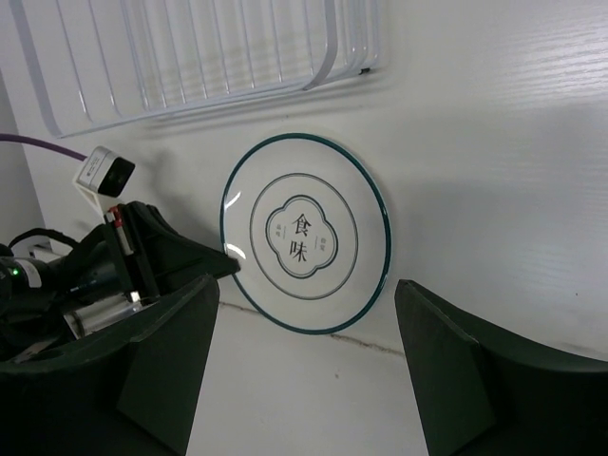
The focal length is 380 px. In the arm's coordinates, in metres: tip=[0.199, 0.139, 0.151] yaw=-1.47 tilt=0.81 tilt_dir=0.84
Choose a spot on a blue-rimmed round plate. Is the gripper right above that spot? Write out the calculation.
Blue-rimmed round plate: pixel (305, 227)
Where the gripper would land: (432, 208)
Error right in the image ≈ -0.113 m
Error up in the image ≈ -0.031 m
Image right, in the arm's axes = (cos(yaw), sin(yaw)) = (cos(-1.47), sin(-1.47)) = (0.101, -0.995)
Image up, in the arm's axes = (-sin(yaw), cos(yaw)) = (0.995, 0.101)
Move = error right · image right + error up · image up = -0.113 · (0.101, -0.995) + (-0.031) · (0.995, 0.101) = (-0.042, 0.109) m
New position = tip + move = (0.199, 0.139) + (-0.042, 0.109) = (0.157, 0.248) m
Distance to move = √((-0.042)² + 0.109²) = 0.117 m
Lined up (within 0.02 m)? 0.117 ≥ 0.02, so no
